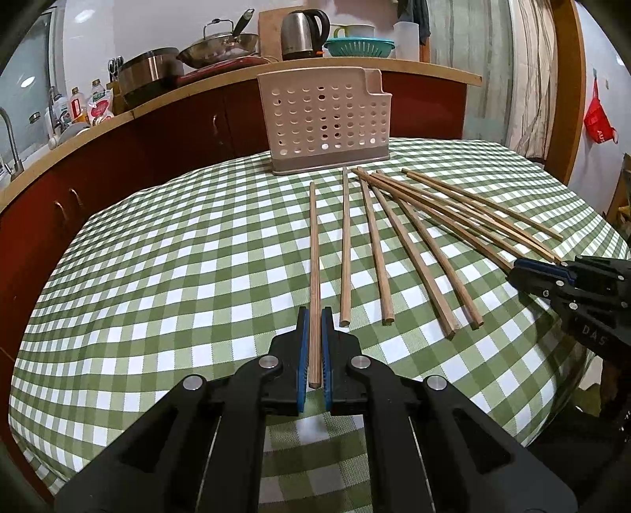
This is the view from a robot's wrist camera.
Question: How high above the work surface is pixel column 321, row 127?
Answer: Its height is 6.1 cm.

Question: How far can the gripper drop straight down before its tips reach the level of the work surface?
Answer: The tips are 1.7 cm up.

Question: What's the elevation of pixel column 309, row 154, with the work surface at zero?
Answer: Its height is 2.5 cm.

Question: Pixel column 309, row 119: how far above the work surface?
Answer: Its height is 7.3 cm.

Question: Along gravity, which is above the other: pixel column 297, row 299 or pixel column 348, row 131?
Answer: It's pixel column 348, row 131.

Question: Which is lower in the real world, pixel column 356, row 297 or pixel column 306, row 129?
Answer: It's pixel column 356, row 297.

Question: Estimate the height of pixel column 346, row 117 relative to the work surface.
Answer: It's 7.2 cm up.

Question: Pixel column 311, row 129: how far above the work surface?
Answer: Its height is 5.9 cm.

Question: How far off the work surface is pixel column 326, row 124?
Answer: It's 6.4 cm up.

